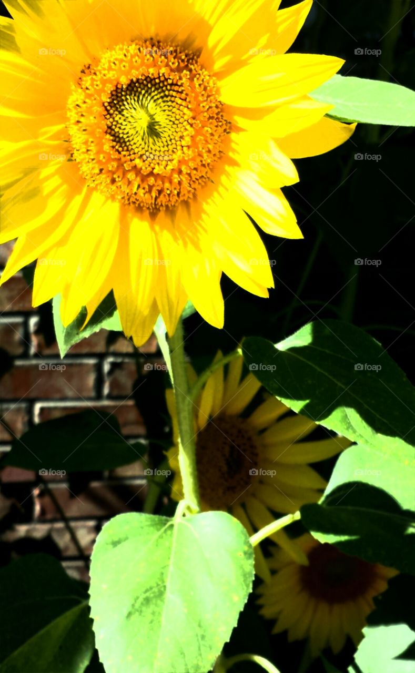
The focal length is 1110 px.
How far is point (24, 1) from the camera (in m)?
0.850
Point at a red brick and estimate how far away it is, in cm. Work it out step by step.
Location: (112, 408)
Edge pixels: (33, 408), (141, 418)
Span in pixels = √((141 − 33)² + (418 − 408)²) = 108 px
Physical span ≈ 16.2 cm
Depth = focal length × physical span / span in pixels = 1110 × 16.2 / 108 = 166.5 cm
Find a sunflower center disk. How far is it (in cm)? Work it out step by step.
Location: (147, 125)
Edge pixels: (133, 42), (159, 208)
Span in pixels = √((159 − 133)² + (208 − 42)²) = 168 px
Physical span ≈ 14.3 cm
Depth = focal length × physical span / span in pixels = 1110 × 14.3 / 168 = 94.5 cm
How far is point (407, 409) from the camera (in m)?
0.909
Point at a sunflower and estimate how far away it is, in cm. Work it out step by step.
Location: (251, 455)
Edge pixels: (191, 370), (302, 558)
Span in pixels = √((302 − 191)² + (558 − 370)²) = 218 px
Physical span ≈ 24.4 cm
Depth = focal length × physical span / span in pixels = 1110 × 24.4 / 218 = 124.2 cm
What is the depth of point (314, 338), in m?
0.981
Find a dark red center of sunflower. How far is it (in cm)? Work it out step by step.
Location: (225, 460)
Edge pixels: (219, 509), (231, 416)
Span in pixels = √((231 − 219)² + (509 − 416)²) = 94 px
Physical span ≈ 10.6 cm
Depth = focal length × physical span / span in pixels = 1110 × 10.6 / 94 = 125.2 cm
